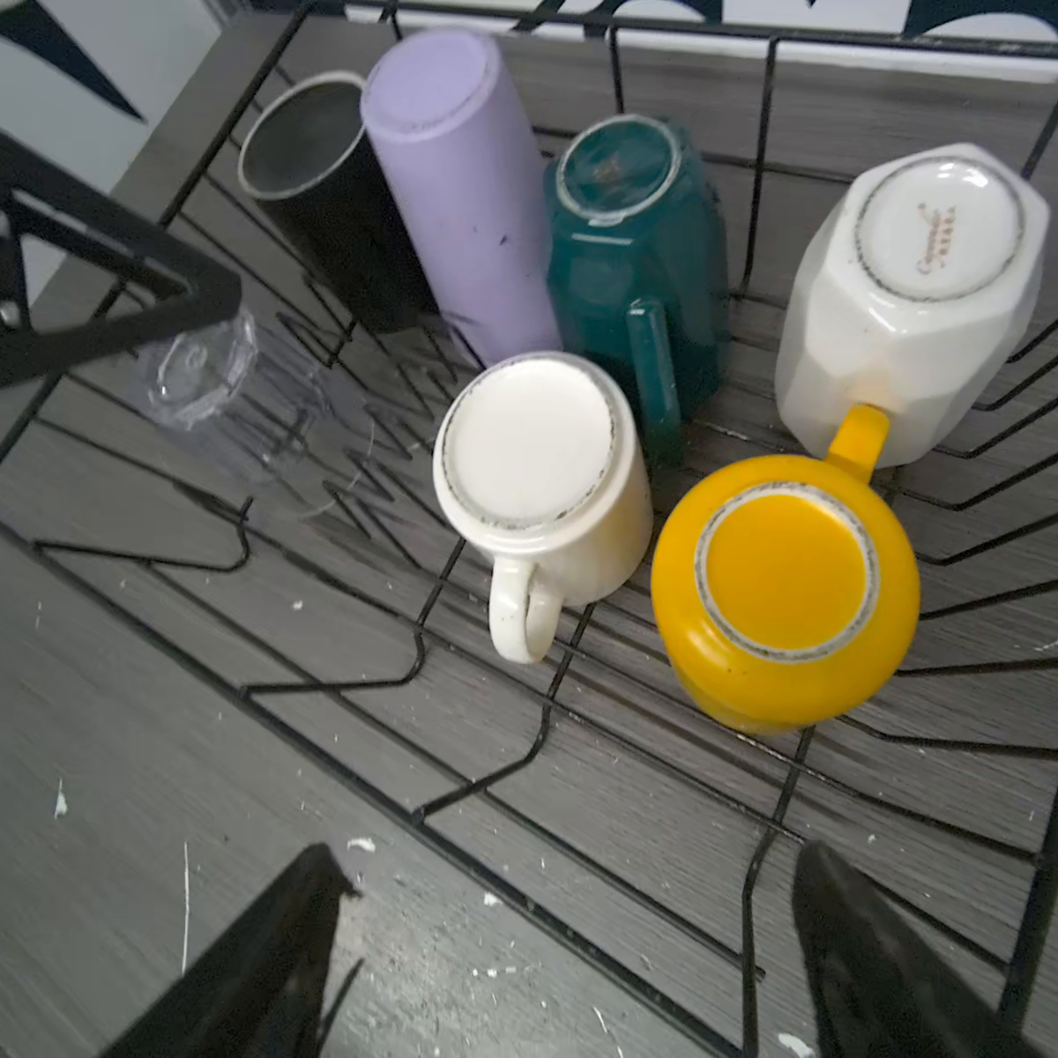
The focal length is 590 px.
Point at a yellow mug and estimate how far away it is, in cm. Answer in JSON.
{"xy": [786, 570], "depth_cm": 17.6}
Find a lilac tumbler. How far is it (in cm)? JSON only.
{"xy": [444, 119], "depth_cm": 22.7}
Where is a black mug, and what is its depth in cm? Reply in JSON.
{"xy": [309, 174], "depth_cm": 29.0}
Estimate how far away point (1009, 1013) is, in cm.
13.8
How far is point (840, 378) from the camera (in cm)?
21.1
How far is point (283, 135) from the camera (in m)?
0.309
